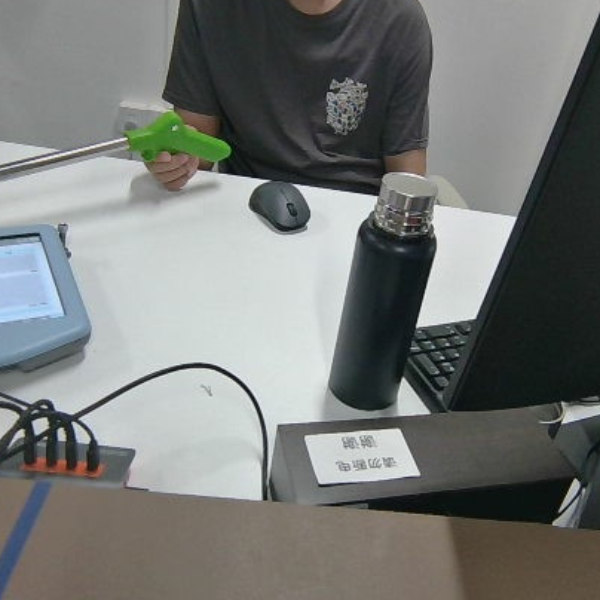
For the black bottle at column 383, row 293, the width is 7.2 centimetres.
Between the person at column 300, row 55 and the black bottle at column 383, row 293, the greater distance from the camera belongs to the person.
